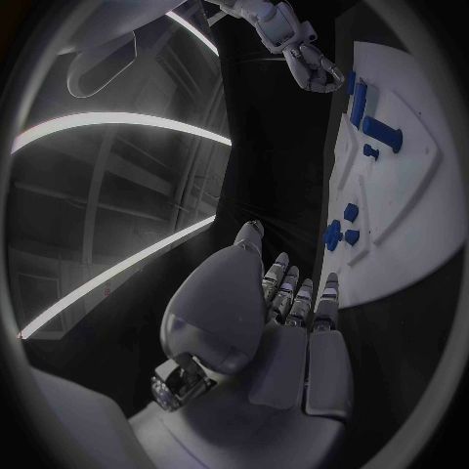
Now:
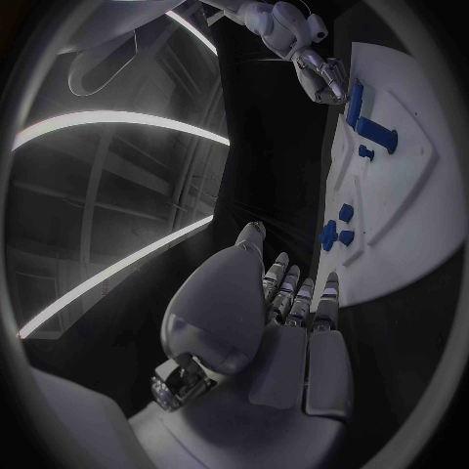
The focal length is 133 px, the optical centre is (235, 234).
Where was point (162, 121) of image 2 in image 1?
[164, 122]
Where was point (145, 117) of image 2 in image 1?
[146, 118]
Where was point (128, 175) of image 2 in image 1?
[130, 176]
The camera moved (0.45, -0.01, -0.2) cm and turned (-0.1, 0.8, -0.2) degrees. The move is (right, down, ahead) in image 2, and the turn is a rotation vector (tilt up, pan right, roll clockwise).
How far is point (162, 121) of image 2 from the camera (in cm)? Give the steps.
In image 1: (164, 122)
Lens distortion: too large to triangulate
Estimated depth ~ 126.0 cm
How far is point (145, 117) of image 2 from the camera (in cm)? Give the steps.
In image 1: (146, 118)
Lens distortion: too large to triangulate
Estimated depth ~ 104.1 cm
